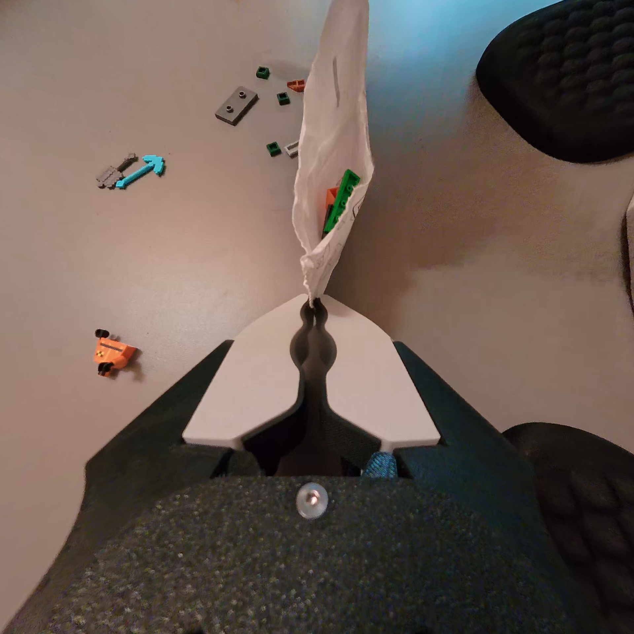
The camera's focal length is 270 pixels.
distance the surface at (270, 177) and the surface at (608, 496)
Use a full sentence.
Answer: distance from the surface at (270, 177) to the surface at (608, 496) is roughly 24 centimetres
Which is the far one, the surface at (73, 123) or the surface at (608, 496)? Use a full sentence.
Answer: When the surface at (73, 123) and the surface at (608, 496) are compared by camera distance, the farther is the surface at (73, 123).
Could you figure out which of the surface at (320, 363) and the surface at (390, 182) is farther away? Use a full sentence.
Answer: In terms of distance to the camera, between the surface at (320, 363) and the surface at (390, 182) the larger belongs to the surface at (390, 182).
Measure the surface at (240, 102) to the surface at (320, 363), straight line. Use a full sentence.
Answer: The direct distance between the surface at (240, 102) and the surface at (320, 363) works out to 20 centimetres.
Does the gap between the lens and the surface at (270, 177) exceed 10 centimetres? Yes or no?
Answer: yes
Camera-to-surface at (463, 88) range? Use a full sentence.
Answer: The surface at (463, 88) sits 20 centimetres from the camera.
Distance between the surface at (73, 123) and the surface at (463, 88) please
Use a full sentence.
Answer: The distance of the surface at (73, 123) from the surface at (463, 88) is about 29 centimetres.
